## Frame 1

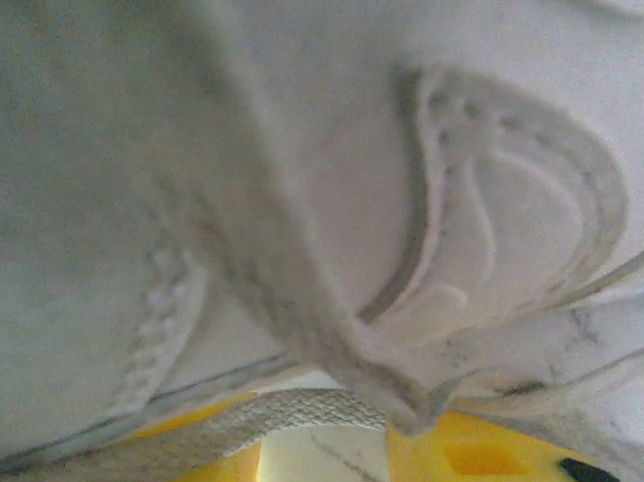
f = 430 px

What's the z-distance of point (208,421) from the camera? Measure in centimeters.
7.5cm

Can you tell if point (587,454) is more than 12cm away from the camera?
no

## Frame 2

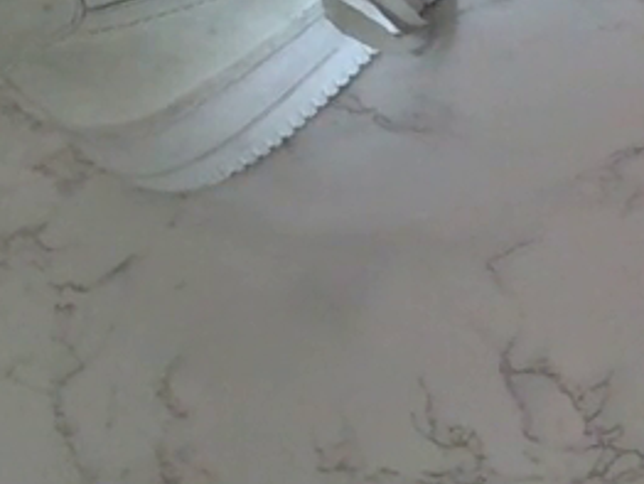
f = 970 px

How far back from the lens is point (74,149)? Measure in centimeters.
35.1cm

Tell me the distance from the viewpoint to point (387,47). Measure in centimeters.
31.4cm

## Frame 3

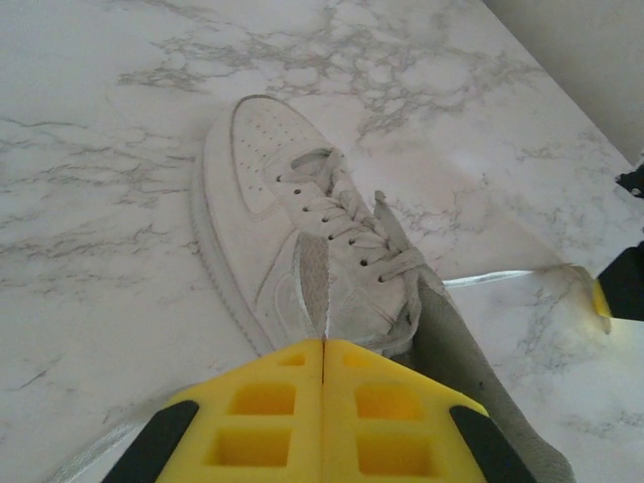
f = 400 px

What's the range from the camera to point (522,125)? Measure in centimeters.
46.5cm

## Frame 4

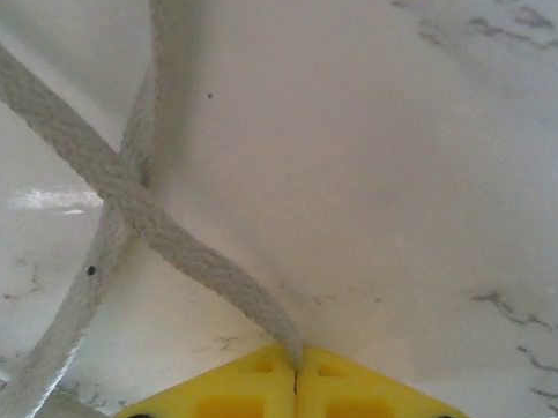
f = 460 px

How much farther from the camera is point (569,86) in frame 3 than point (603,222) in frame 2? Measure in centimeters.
32.7cm

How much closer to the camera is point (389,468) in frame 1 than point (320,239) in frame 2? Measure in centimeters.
20.3cm

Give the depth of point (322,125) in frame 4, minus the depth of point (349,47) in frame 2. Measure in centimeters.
-23.0cm

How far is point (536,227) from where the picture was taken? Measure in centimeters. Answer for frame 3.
38.3cm

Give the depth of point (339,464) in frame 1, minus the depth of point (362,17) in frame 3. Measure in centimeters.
-36.5cm

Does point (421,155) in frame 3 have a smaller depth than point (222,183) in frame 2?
no

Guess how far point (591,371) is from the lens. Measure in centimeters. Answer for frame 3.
31.9cm

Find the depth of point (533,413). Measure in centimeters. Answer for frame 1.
9.3cm

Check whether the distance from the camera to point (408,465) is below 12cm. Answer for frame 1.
yes

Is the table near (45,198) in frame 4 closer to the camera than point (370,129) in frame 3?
yes

